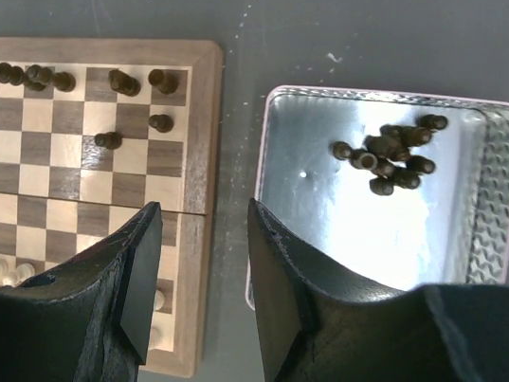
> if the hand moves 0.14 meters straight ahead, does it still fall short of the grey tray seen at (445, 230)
no
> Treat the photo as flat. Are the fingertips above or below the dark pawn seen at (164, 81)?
below
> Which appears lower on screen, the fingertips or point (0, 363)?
point (0, 363)
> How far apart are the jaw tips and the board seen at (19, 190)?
0.258 meters
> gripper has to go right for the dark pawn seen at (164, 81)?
no
